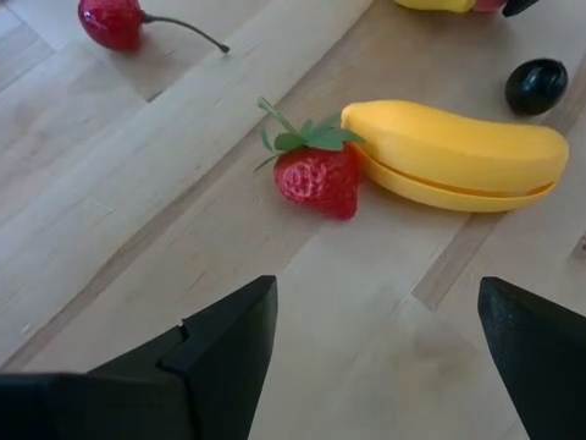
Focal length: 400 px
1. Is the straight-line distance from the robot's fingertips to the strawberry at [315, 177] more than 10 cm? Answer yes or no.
no
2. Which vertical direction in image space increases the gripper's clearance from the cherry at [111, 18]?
down
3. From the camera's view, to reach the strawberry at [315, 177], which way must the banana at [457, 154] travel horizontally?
left
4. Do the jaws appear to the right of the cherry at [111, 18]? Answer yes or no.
yes
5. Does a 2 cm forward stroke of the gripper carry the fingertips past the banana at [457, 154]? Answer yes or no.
no
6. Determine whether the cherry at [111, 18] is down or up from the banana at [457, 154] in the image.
up
